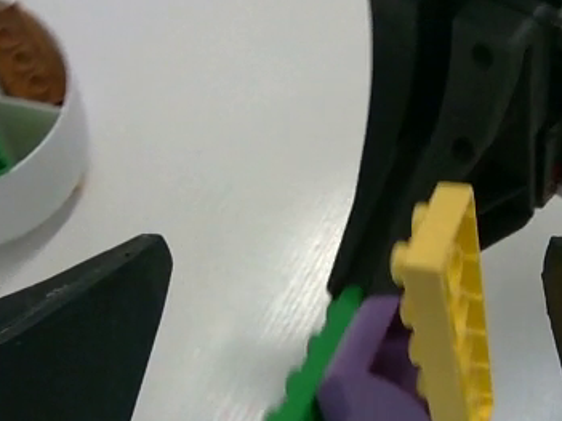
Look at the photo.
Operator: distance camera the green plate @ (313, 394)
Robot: The range from the camera to the green plate @ (313, 394) is 20.3 centimetres.
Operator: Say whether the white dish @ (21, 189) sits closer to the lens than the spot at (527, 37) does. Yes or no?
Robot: No
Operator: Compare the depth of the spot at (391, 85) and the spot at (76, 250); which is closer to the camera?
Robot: For the spot at (391, 85) versus the spot at (76, 250), closer to the camera is the spot at (391, 85).
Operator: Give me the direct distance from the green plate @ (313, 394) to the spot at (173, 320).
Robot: Measured in 3D, the distance from the green plate @ (313, 394) to the spot at (173, 320) is 23.4 centimetres.
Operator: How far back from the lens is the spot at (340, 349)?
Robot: The camera sees the spot at (340, 349) at a depth of 20.5 centimetres.
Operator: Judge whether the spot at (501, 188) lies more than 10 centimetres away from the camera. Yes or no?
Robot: Yes
